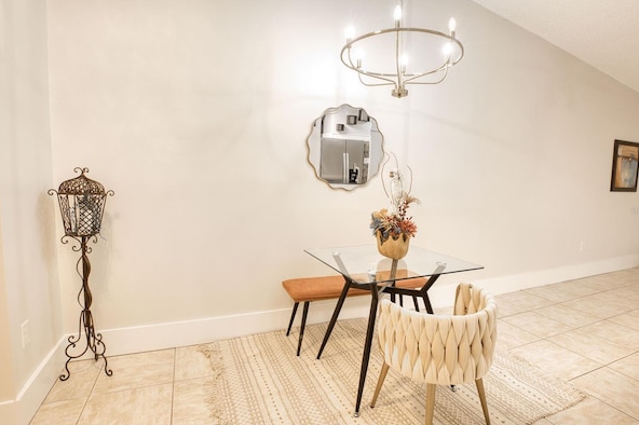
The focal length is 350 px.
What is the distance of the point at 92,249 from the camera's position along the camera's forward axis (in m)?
2.29

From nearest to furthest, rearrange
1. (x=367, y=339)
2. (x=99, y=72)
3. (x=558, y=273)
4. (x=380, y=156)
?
(x=367, y=339) → (x=99, y=72) → (x=380, y=156) → (x=558, y=273)

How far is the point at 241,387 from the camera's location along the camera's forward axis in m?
2.04

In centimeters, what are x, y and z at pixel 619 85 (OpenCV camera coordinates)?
(392, -166, 446)

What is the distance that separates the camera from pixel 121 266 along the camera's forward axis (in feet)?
7.79

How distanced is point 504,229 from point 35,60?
4189 mm

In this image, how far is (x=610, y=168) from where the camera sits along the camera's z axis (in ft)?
15.0

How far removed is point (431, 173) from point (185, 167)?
2190 millimetres

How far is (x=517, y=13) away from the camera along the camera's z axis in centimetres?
341

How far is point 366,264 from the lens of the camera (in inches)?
85.3

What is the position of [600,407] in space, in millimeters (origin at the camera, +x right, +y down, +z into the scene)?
(1576, 1091, 1921)

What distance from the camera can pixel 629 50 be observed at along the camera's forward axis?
369 cm

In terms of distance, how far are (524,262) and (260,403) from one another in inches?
135

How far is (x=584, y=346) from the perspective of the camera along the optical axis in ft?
8.62

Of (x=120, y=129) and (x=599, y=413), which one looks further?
(x=120, y=129)

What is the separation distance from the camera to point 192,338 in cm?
256

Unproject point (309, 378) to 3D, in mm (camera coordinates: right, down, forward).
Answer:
(-62, 1027, 2150)

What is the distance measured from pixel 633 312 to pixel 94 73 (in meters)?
5.01

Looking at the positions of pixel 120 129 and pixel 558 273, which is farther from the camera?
pixel 558 273

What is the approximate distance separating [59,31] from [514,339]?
3840 mm

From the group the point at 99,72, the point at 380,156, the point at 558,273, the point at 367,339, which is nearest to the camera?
the point at 367,339

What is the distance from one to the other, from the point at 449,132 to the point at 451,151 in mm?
190

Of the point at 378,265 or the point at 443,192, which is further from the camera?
the point at 443,192
